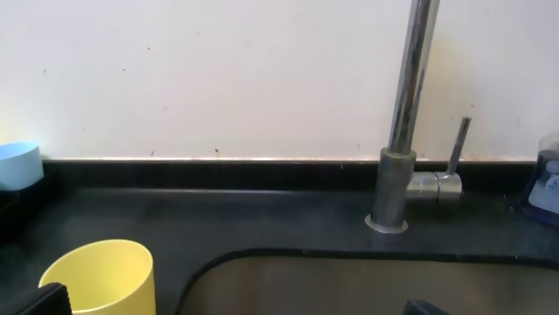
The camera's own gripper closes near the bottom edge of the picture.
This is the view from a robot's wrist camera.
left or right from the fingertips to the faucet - Right.
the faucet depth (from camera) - 0.380 m.
